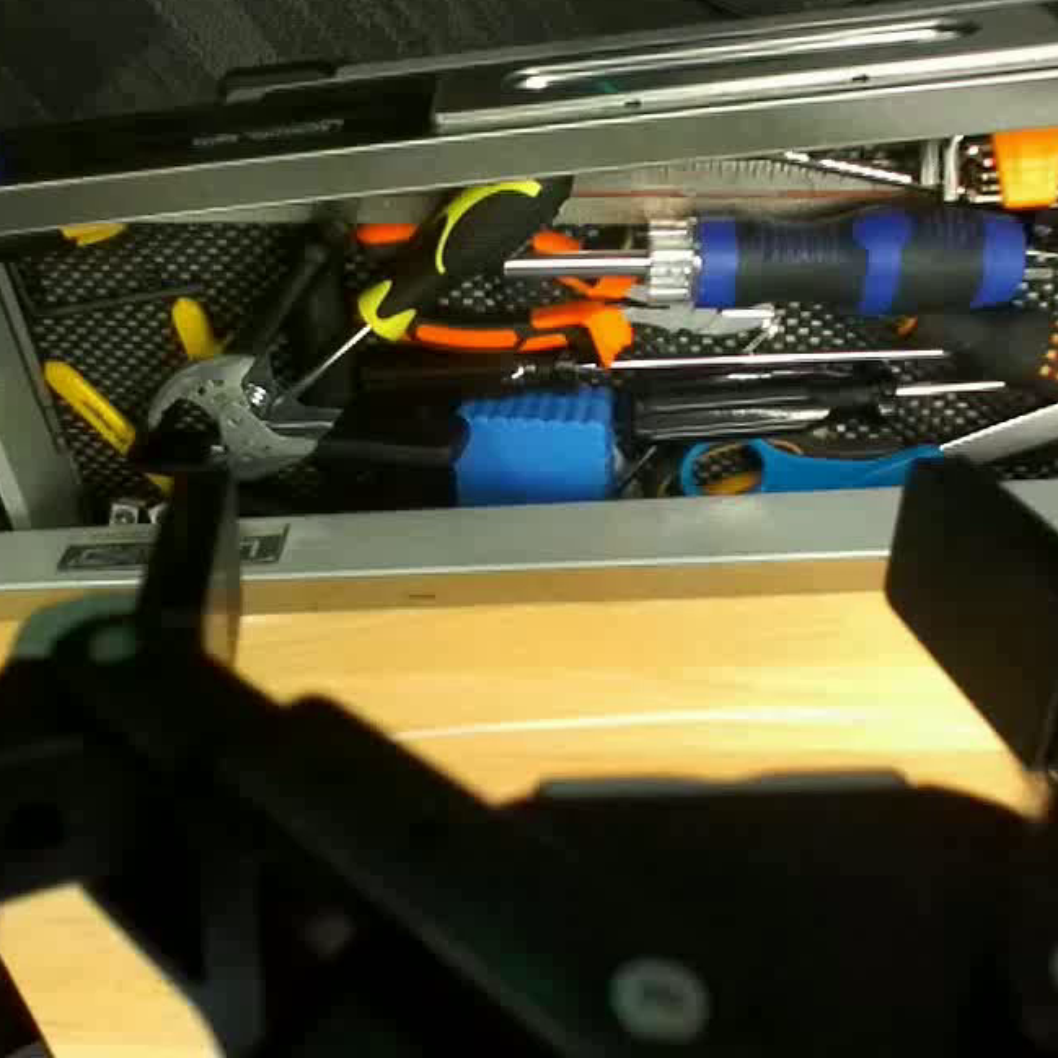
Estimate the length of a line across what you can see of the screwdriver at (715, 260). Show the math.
Physical span ≈ 19.3 cm
Opposite edges: (511, 260), (1026, 260)
Apparent span = 1026 - 511 = 515 px
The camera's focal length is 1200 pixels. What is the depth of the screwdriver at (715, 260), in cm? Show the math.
Distance = focal length × physical span / apparent span = 1200 × 19.3 / 515 = 45.0 cm
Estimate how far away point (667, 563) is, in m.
0.465
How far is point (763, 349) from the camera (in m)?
0.503
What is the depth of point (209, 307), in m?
0.533
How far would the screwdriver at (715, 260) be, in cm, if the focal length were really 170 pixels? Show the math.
Distance = focal length × physical span / apparent span = 170 × 19.3 / 515 = 6.4 cm
